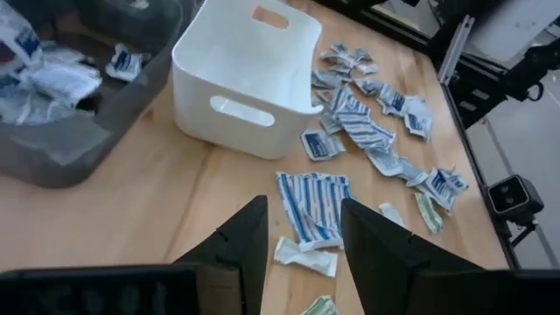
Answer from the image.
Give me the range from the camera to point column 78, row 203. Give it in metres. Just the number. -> 0.211
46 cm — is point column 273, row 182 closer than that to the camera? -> Yes
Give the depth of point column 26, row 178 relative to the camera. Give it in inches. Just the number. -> 8.0
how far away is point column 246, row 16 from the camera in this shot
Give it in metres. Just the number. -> 0.367
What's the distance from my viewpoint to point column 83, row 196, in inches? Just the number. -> 8.5
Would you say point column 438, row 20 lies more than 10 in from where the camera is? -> Yes
